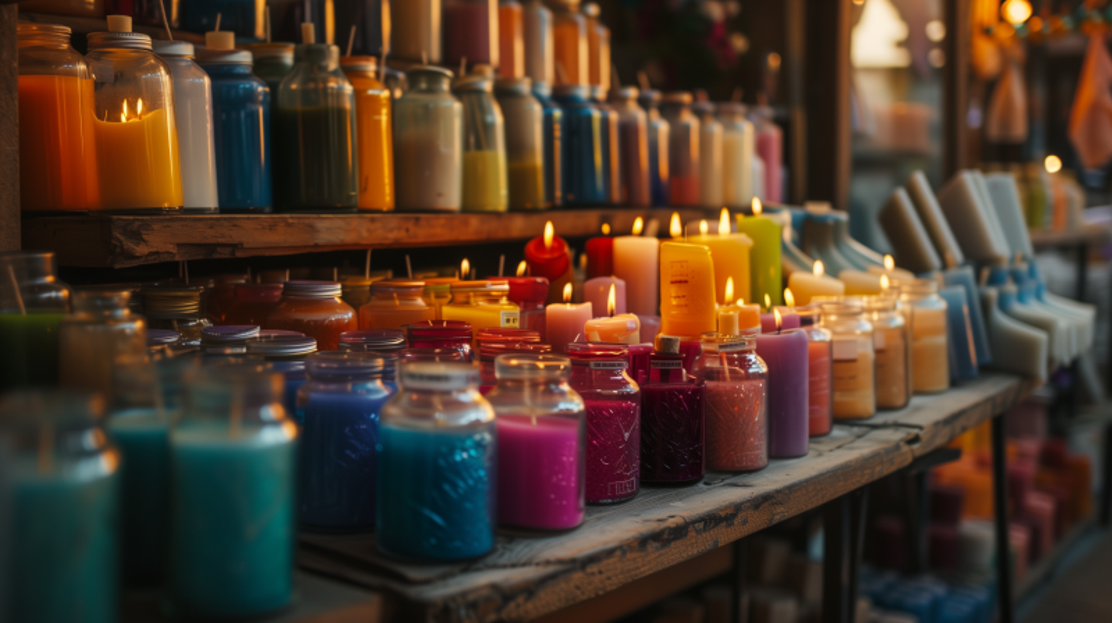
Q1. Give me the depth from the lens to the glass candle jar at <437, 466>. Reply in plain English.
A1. About 81.7 cm.

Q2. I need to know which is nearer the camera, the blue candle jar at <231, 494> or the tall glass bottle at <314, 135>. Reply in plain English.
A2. The nearer one is the blue candle jar.

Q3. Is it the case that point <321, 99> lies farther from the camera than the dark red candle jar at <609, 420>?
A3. Yes.

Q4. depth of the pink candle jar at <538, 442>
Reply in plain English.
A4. The pink candle jar at <538, 442> sits about 87.7 cm away.

